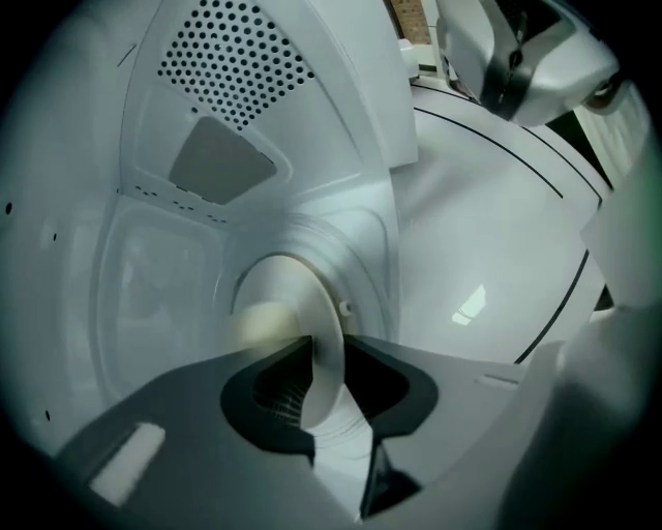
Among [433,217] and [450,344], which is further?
[433,217]

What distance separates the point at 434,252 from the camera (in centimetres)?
13.4

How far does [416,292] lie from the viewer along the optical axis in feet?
0.441

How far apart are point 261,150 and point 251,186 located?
46 millimetres

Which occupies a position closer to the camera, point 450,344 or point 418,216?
point 450,344

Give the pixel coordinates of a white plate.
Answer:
(295,285)

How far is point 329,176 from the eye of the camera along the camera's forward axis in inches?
4.91

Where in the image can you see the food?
[259, 323]

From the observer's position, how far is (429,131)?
0.156 m

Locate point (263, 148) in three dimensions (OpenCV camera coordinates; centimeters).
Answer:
(-4.9, -8.4, 9.3)

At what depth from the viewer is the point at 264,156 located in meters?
0.101

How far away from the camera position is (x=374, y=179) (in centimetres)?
12.5

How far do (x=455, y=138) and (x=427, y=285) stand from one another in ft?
0.655

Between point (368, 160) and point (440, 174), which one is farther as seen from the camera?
point (440, 174)

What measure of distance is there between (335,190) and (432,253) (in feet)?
0.365

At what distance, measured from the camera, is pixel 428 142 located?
0.508ft

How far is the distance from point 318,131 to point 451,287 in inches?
6.50

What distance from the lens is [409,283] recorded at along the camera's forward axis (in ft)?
0.456

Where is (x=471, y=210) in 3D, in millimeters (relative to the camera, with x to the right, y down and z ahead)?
(144, -54, 124)

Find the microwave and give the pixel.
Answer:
(207, 166)
